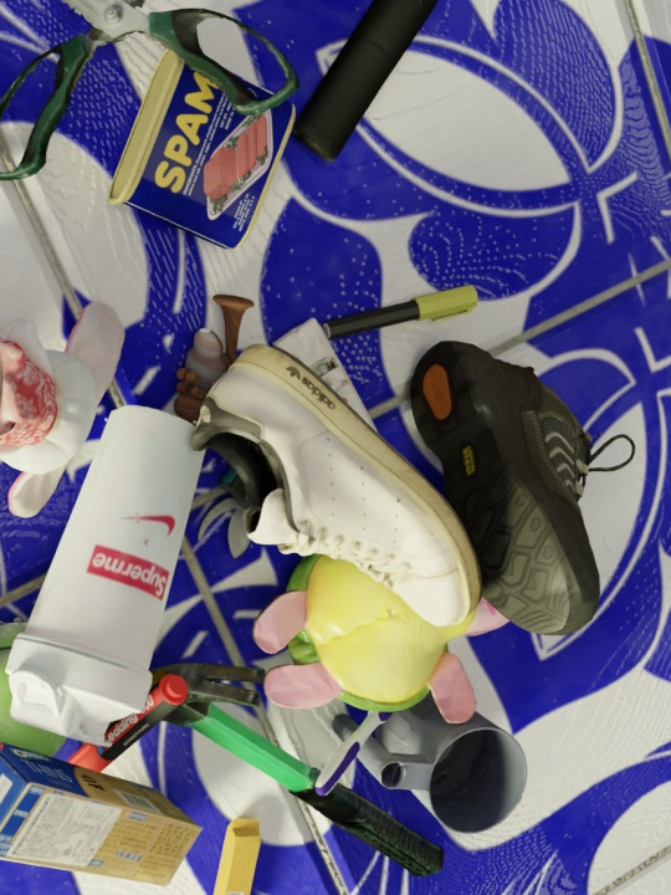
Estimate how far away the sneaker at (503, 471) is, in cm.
85.7
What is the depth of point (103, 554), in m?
0.718
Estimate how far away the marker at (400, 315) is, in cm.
87.0
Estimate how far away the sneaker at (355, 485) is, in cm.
77.3
